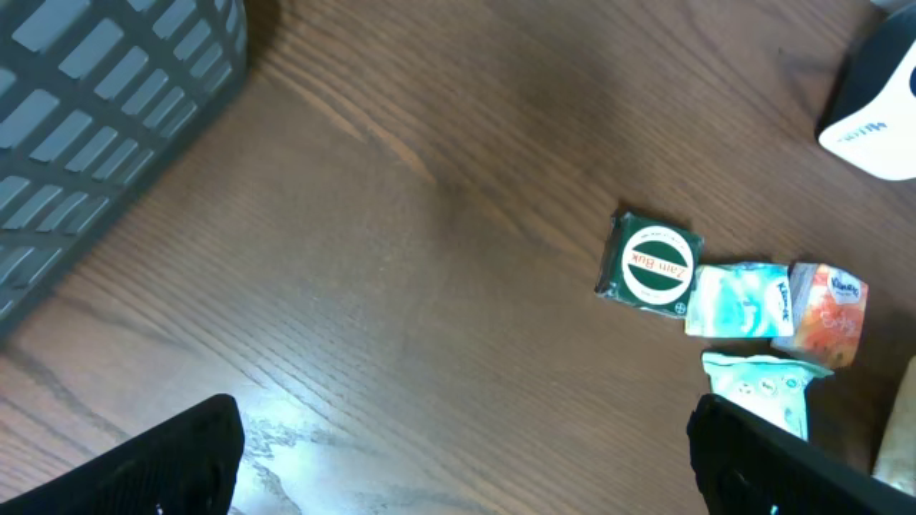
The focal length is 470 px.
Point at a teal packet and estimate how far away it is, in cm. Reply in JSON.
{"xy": [739, 308], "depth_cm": 33.2}
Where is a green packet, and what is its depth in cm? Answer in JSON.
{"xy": [650, 258], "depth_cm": 33.0}
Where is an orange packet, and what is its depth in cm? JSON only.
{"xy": [827, 291], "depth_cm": 34.5}
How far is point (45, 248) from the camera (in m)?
0.25
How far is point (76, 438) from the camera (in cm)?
29.1
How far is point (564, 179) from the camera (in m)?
0.35
